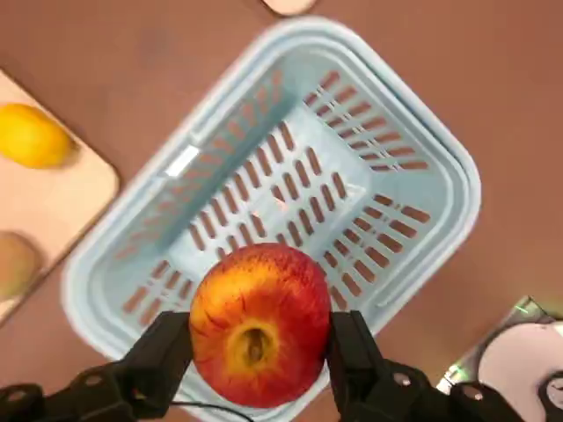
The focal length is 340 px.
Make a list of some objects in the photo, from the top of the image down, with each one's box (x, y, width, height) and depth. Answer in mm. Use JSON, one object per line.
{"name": "light blue plastic basket", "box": [63, 18, 417, 341], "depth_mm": 437}
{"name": "wooden cutting board", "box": [0, 69, 118, 254], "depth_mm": 421}
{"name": "yellow lemon", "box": [0, 104, 73, 64], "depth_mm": 354}
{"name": "brown kiwi", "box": [0, 232, 40, 70], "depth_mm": 391}
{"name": "white round device", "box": [479, 323, 84, 99], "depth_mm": 511}

